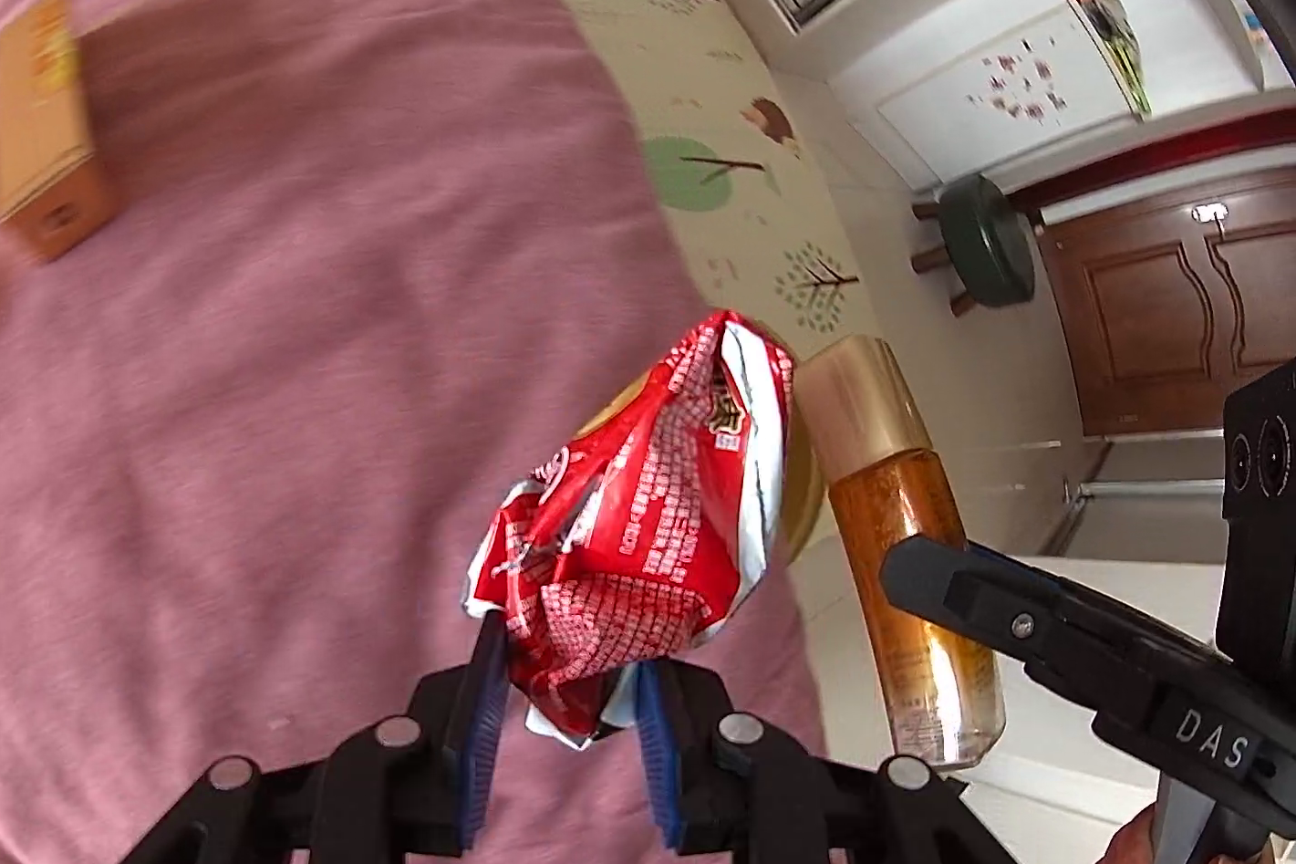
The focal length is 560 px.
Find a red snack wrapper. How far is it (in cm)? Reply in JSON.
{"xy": [637, 540], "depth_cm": 9.1}
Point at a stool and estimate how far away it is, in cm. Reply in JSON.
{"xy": [986, 244], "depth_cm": 88.4}
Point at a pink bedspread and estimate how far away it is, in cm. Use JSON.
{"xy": [175, 512], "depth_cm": 13.1}
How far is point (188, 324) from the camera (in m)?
0.134
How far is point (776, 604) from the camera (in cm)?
21.1
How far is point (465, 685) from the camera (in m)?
0.088
